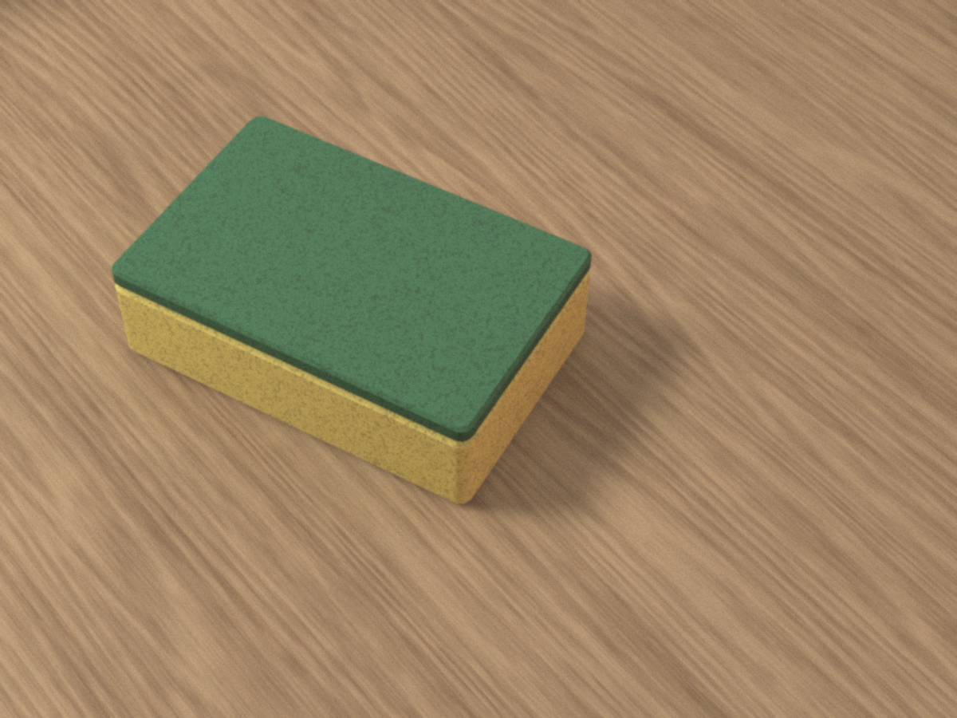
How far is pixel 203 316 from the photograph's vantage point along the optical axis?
0.445 metres

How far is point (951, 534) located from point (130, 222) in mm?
262

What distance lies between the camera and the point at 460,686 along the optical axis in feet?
1.359

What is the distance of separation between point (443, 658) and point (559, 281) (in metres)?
0.108

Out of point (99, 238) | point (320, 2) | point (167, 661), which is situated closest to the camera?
point (167, 661)

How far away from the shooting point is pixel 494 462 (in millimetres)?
454

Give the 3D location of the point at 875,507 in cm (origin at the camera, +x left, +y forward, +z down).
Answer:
(-10.9, 45.1, 4.1)

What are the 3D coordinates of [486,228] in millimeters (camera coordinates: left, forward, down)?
(-2, 466, -37)

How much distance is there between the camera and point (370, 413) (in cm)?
43.7

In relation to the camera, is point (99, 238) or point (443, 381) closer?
point (443, 381)

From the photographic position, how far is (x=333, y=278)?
45.3 centimetres

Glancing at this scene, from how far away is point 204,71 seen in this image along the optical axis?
55.9 cm

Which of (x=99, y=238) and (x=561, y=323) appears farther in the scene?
(x=99, y=238)

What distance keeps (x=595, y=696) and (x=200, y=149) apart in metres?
0.229

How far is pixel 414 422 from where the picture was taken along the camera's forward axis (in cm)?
43.1

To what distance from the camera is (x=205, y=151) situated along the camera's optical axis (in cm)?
53.5

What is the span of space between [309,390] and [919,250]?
0.199m
